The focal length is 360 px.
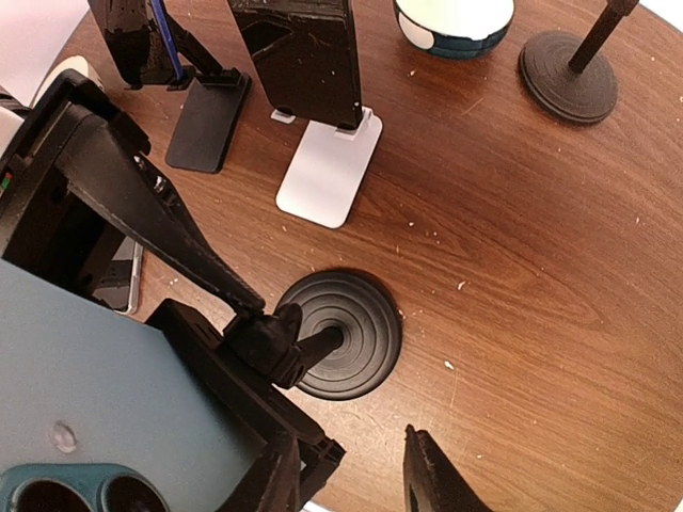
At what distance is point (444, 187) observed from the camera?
304 millimetres

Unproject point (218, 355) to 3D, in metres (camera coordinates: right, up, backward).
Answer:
(-0.040, -0.032, -0.104)

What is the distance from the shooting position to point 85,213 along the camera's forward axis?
4.00 inches

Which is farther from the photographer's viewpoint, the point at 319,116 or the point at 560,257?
the point at 560,257

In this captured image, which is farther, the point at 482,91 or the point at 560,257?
the point at 482,91

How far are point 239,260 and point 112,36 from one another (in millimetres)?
231

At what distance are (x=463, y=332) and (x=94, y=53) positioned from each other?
615mm

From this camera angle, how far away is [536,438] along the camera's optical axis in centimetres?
26.9

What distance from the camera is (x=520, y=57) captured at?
0.29m

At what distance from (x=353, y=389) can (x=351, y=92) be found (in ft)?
0.76

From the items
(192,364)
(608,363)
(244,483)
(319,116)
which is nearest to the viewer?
(244,483)

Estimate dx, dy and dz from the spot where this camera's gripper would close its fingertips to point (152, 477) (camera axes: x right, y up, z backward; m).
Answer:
(-0.041, 0.009, 0.036)

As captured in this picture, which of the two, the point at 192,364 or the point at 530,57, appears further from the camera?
the point at 530,57

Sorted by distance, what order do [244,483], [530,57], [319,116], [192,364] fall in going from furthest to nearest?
[530,57] > [319,116] > [192,364] > [244,483]

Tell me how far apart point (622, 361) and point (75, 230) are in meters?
0.41

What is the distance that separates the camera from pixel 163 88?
362 mm

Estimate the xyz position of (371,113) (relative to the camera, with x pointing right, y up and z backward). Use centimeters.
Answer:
(2.3, 13.0, -32.0)

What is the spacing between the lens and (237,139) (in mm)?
338

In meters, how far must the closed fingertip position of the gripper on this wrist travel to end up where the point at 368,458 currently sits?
0.24

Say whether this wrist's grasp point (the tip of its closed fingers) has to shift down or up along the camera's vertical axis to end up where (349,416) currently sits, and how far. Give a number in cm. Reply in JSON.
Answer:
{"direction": "down", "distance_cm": 8.8}

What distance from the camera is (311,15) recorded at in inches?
5.94

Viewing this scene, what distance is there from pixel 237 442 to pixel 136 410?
1.44 inches

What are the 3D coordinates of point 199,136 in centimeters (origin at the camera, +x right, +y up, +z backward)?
(-15.1, 12.0, -33.8)

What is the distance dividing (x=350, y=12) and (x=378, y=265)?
0.20 meters

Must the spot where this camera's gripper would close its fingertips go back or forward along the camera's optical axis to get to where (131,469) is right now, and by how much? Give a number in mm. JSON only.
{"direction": "back", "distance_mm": 40}

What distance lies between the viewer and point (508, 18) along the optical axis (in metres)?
0.25

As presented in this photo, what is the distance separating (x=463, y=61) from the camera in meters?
0.31
